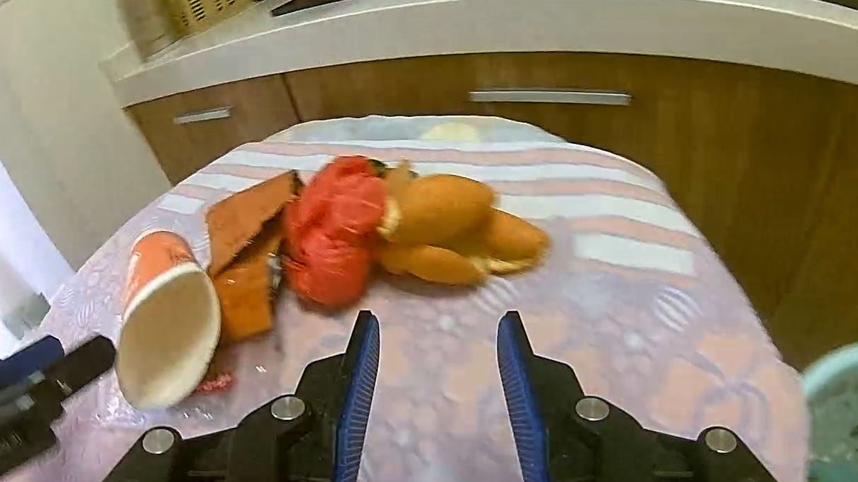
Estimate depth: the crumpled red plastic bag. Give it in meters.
~0.227 meters
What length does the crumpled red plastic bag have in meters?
~0.086 meters
